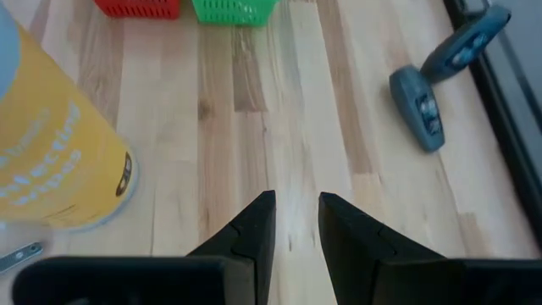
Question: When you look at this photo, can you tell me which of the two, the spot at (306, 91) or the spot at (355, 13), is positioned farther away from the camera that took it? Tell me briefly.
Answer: The spot at (355, 13) is the more distant one.

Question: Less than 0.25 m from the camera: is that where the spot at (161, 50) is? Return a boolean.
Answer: False

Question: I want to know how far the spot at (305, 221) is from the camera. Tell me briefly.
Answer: Looks like 0.302 m.

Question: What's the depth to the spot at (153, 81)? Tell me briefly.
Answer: I'd estimate 0.329 m.

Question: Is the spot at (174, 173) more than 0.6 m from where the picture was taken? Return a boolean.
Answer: False

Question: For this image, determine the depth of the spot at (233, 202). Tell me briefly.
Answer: 0.297 m or so.

